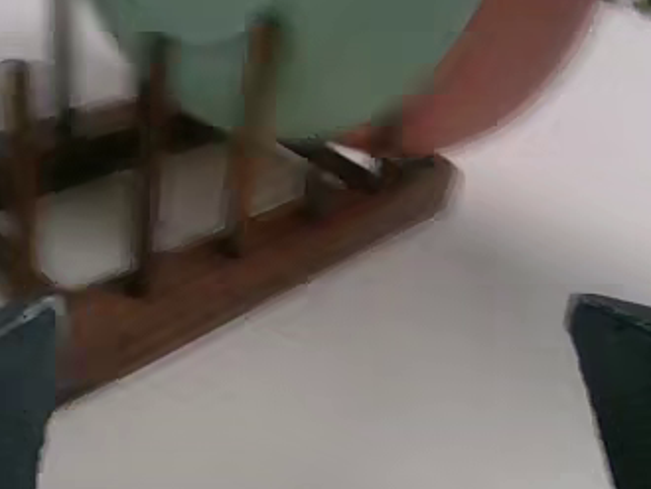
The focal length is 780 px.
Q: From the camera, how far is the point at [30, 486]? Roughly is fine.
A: 8 centimeters.
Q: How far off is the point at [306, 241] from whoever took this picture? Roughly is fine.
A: 27 centimeters.
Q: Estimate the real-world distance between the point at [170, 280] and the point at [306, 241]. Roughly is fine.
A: 6 centimeters.
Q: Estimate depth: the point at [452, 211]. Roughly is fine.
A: 33 centimeters.
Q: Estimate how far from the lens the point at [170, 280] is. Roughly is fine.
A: 23 centimeters.
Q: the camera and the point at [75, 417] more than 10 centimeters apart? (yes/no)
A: Yes.
